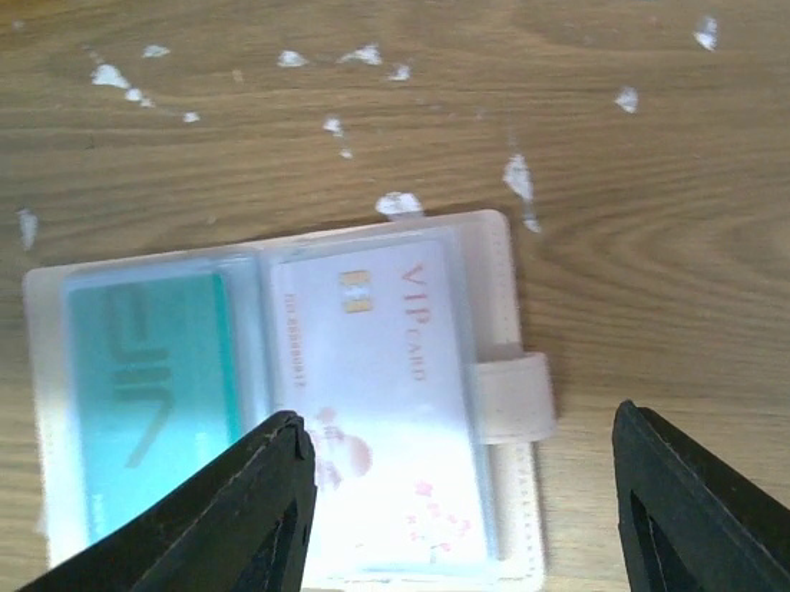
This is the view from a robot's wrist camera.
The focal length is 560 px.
(1) If the camera rolled a full turn around its lens axis, which side of the image would the teal credit card located at 151,340 be on, left or right?
Solution: Left
(2) Suppose the image were accidentally flipped horizontally. Would the white VIP card located at 370,359 then show up to the right or left of the teal credit card located at 151,340?
Solution: Left
(3) From the middle of the image, which direction, right or left, should a sideways sweep go so that it meets the beige card holder located at 514,404 on its way to the border?
Solution: Right
